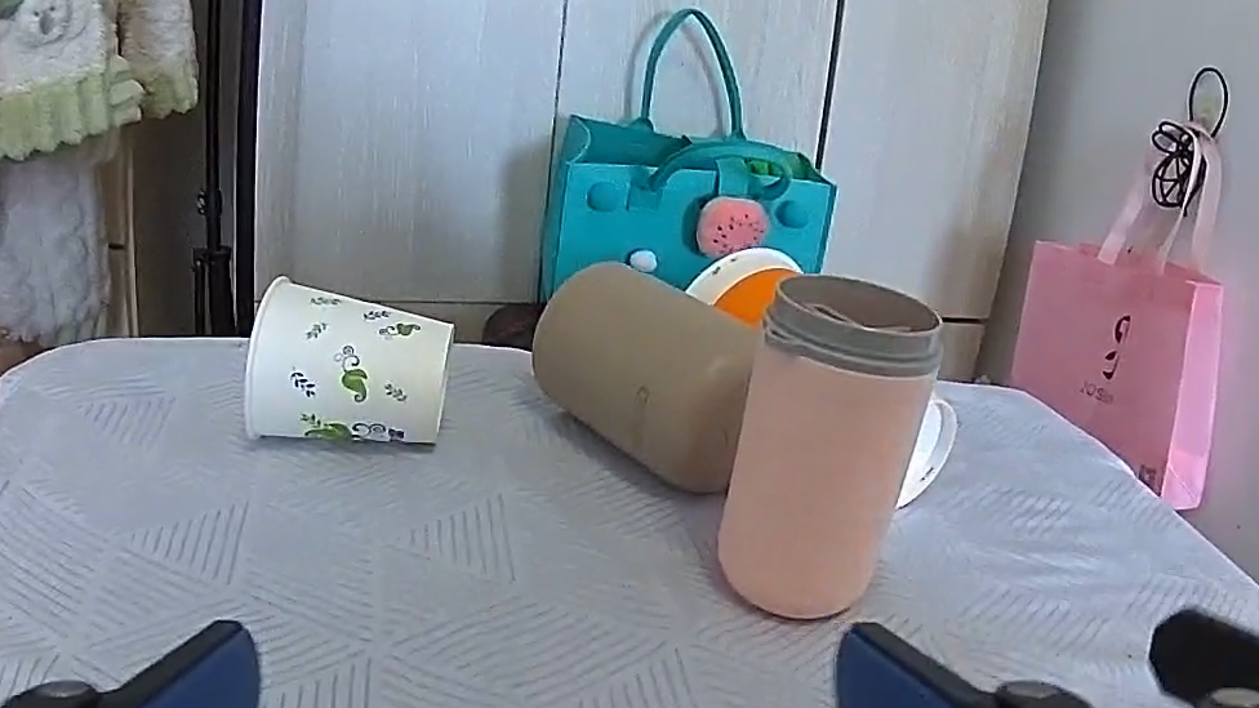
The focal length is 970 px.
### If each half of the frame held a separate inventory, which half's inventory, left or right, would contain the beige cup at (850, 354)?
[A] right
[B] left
A

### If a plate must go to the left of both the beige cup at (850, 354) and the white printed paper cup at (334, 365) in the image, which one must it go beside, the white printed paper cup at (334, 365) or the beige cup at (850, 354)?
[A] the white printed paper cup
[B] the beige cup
A

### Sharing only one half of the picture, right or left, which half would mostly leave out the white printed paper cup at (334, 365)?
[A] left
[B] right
B

